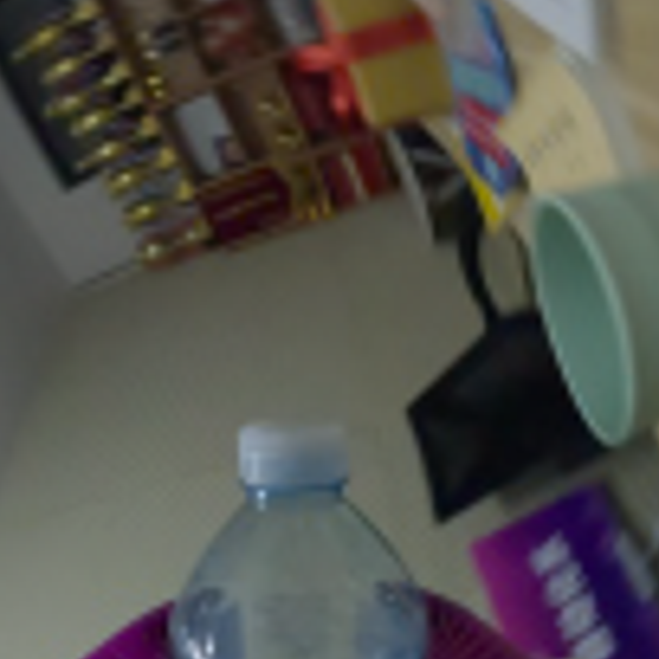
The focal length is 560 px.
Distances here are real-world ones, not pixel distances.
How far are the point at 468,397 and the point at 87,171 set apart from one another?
9.117 ft

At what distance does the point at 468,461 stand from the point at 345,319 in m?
1.167

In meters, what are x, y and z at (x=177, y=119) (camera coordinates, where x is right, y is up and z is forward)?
(-0.836, 1.194, 2.946)

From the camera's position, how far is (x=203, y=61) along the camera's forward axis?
2.761 meters

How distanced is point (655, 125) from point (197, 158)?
312.2cm

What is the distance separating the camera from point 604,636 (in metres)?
1.131

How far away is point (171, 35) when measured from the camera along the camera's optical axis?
2.673 m

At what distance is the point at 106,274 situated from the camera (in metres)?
3.620

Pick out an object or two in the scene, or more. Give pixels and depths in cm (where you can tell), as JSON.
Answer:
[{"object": "bottle", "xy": [293, 655]}, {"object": "shelf", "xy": [145, 54], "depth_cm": 272.2}]

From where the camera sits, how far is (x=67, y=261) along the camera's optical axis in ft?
11.624

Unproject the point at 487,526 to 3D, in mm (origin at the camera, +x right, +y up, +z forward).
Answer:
(476, -576, 1559)

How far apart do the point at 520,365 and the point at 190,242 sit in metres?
2.370

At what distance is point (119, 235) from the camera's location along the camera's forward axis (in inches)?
137.02

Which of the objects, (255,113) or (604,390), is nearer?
(604,390)

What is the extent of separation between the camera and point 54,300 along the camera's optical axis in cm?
341.8

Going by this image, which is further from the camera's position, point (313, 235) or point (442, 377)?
point (313, 235)

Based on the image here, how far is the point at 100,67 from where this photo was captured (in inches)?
107.20

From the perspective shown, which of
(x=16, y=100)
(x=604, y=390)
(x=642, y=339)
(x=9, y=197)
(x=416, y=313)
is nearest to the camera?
(x=642, y=339)
